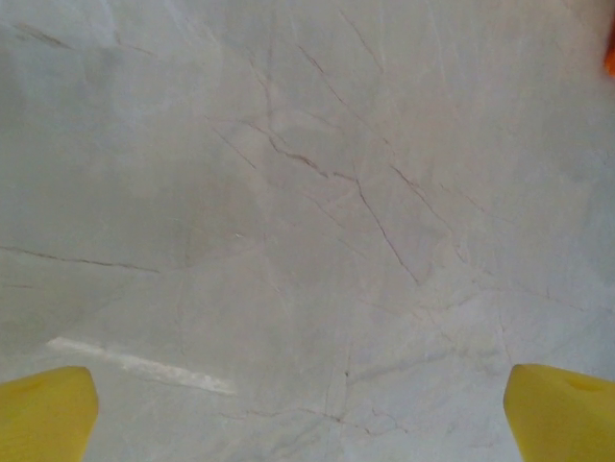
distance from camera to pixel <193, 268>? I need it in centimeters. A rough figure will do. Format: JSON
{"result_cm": 12}
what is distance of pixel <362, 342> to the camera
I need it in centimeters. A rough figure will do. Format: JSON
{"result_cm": 17}
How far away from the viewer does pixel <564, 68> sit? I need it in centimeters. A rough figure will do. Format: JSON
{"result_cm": 18}
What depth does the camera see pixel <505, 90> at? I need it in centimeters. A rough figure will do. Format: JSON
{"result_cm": 17}
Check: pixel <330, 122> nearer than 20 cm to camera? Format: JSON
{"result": true}
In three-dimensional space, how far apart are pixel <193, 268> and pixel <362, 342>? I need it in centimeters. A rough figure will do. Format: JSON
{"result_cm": 8}
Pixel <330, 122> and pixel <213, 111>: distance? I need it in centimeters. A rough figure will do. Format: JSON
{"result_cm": 4}
